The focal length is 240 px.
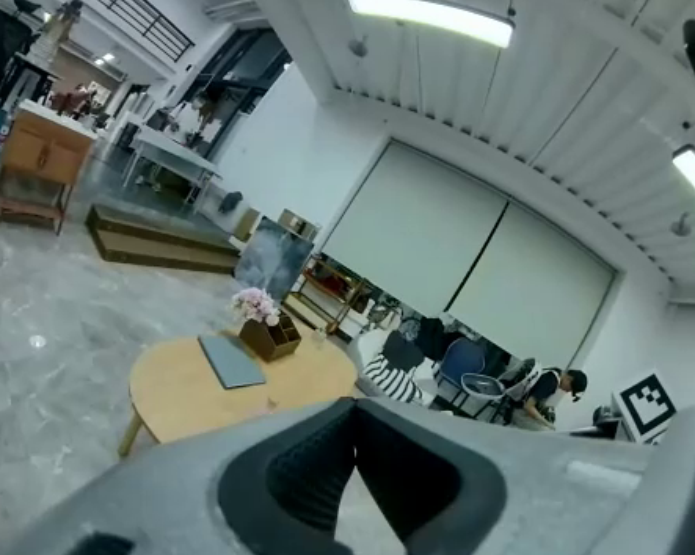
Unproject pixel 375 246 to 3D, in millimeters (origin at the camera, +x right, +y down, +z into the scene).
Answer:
(358, -391, 2951)

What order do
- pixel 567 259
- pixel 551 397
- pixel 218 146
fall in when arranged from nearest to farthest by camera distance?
pixel 551 397, pixel 567 259, pixel 218 146

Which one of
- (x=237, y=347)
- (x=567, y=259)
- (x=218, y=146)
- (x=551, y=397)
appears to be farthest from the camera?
(x=218, y=146)

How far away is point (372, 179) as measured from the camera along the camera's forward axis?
3026 millimetres

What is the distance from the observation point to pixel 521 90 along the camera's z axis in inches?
55.37

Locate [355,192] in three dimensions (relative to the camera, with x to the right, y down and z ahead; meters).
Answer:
(0.103, -1.147, 3.036)

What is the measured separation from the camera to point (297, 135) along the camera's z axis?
320.2 cm

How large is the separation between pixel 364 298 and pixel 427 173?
1.829 m

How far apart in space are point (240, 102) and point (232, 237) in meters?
3.149

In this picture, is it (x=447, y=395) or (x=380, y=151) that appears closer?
(x=447, y=395)

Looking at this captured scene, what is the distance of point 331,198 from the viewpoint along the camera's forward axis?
2964 mm

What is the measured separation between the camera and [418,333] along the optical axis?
2623mm

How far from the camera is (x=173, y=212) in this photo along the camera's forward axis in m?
2.503

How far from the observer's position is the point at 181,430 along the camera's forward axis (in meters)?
0.384

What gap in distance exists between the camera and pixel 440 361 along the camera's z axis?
8.192 feet

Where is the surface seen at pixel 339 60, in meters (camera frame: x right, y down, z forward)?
(-0.111, -2.729, 2.324)

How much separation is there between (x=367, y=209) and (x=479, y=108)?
69.31 inches

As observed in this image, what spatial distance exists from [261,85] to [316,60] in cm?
225.0

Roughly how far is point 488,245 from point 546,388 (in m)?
1.702

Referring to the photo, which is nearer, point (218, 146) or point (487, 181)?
point (487, 181)

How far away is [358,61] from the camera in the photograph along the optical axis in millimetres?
2216

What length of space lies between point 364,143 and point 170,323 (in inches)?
117.06

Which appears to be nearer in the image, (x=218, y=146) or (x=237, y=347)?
(x=237, y=347)
